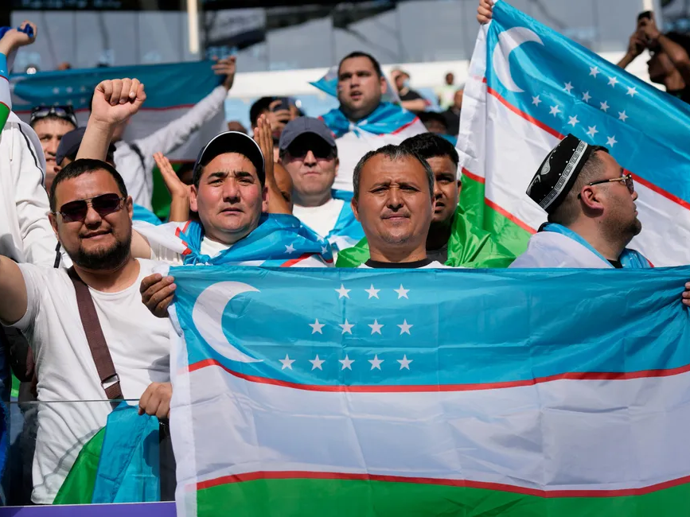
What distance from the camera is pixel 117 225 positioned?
3924mm

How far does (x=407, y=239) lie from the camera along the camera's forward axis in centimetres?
399

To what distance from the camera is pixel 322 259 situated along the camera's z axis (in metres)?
4.69

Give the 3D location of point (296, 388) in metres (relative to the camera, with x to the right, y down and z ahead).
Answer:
(-0.17, 0.45, 3.34)

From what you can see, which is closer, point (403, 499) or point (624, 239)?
point (403, 499)

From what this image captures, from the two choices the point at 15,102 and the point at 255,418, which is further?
the point at 15,102

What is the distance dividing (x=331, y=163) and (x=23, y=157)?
6.09 ft

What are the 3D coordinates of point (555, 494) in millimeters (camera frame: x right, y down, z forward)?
(707, 792, 3276)

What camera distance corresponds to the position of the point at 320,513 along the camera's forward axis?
3.20m

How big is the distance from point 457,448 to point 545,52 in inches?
113

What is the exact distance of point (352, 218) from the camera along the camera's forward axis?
564 cm

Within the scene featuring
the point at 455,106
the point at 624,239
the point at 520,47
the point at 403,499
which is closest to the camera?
the point at 403,499

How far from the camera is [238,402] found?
332 cm

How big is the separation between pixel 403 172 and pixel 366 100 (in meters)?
2.86

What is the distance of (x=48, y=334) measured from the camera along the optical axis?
371 centimetres

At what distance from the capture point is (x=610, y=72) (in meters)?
5.25

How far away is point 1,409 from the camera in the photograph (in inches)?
125

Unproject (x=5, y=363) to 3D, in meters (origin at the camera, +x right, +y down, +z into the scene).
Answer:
(-1.44, 0.45, 4.12)

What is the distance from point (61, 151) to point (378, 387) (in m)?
2.88

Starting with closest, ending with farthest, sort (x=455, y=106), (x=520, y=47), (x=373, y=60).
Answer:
(x=520, y=47)
(x=373, y=60)
(x=455, y=106)

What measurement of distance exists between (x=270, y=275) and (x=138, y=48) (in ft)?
48.7

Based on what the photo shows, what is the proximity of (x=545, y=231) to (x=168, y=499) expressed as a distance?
194cm

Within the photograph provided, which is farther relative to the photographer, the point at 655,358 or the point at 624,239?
the point at 624,239
